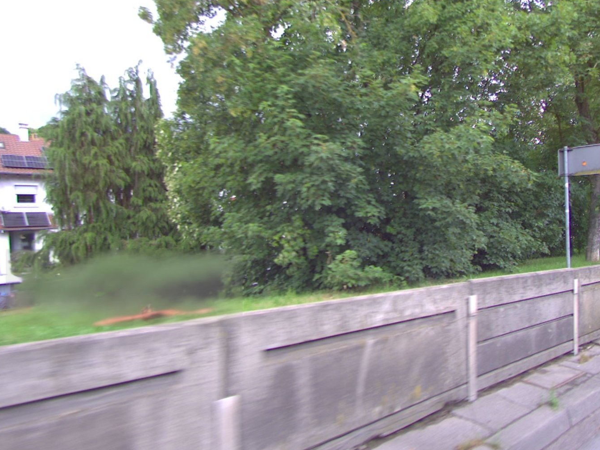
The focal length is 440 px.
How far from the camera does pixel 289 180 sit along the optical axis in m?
7.78

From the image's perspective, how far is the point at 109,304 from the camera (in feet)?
46.1

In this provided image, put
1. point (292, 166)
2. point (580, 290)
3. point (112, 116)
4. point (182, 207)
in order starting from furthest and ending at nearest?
point (112, 116), point (182, 207), point (292, 166), point (580, 290)

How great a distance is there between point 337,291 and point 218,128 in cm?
438

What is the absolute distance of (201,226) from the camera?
12133mm

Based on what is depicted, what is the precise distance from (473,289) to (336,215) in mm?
2893

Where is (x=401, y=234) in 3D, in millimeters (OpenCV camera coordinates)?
(2046, 189, 8779)

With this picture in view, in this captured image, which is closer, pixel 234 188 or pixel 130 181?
pixel 234 188

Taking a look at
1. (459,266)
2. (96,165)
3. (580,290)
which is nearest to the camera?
(580,290)

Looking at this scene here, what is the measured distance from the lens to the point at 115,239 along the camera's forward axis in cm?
1809

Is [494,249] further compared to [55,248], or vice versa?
[55,248]

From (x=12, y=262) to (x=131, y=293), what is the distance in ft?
47.5

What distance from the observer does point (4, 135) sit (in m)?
31.2

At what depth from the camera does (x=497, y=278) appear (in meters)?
9.18

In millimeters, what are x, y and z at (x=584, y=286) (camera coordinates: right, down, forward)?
(3211, 667, 4810)

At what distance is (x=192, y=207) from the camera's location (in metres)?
11.5

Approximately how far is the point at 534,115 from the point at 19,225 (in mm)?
28202

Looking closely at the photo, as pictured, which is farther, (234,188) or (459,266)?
(459,266)

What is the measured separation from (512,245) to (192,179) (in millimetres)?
7721

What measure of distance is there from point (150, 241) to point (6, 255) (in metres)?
13.2

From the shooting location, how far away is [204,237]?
10023mm

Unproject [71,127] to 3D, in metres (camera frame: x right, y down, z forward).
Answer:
(-8.75, -3.60, 17.60)

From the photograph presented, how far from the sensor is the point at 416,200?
7784 mm
